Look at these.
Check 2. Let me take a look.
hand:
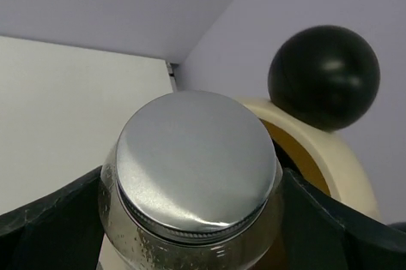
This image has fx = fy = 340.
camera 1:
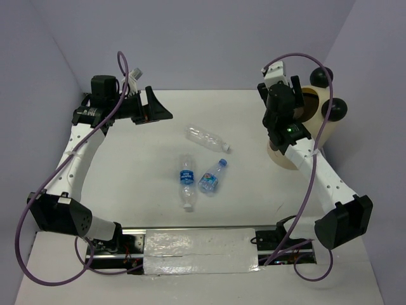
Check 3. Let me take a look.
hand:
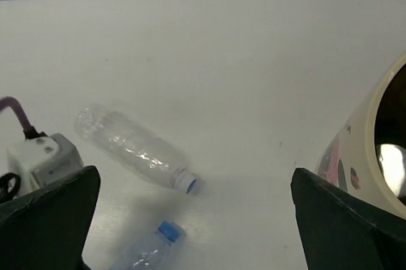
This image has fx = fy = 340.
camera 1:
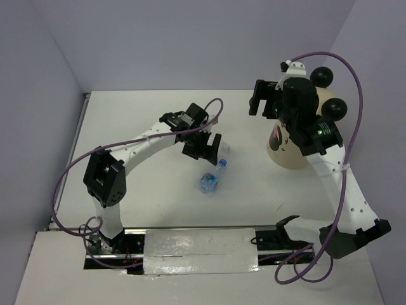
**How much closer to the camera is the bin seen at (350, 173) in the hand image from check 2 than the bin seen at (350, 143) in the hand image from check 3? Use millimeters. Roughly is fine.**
92 millimeters

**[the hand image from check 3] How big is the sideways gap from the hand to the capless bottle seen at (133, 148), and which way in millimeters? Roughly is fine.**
110 millimeters to the left

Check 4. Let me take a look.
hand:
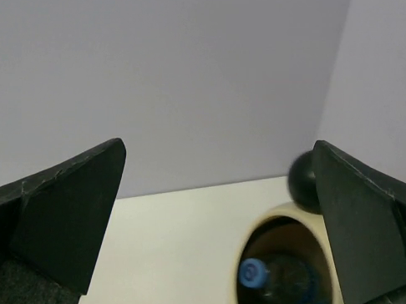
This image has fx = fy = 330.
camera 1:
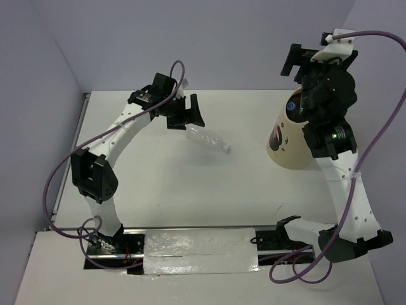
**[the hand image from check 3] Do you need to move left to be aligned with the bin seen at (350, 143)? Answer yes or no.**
no

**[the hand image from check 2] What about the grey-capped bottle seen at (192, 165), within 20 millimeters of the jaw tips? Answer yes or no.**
no

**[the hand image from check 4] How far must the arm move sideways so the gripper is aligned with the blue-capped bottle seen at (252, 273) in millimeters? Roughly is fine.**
33 millimeters to the right

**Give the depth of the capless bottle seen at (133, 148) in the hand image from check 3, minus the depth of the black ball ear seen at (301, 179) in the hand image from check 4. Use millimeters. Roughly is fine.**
168 millimeters

